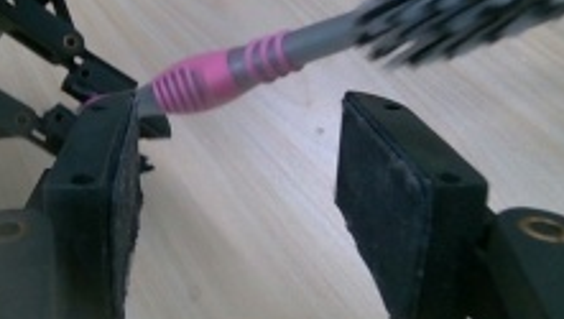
<question>pixel column 24, row 156 further from lens than pixel column 322, row 177
Answer in JSON.</question>
<answer>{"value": true}</answer>
<question>farther from camera: pixel column 310, row 259 than pixel column 3, row 54? Answer in JSON.</question>
<answer>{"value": false}</answer>
<question>Determine whether pixel column 340, row 246 is positioned farther from the camera than pixel column 113, row 54. Answer in JSON.</question>
<answer>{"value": false}</answer>
<question>Could you estimate how far pixel column 85, row 14 is from the camera? Measure in inches. No need to be exact. Answer in JSON.</question>
<answer>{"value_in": 13}</answer>
<question>distance pixel column 113, row 54 and pixel column 340, row 246
Measure in inches. No need to be exact. Answer in JSON.</question>
<answer>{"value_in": 7}</answer>
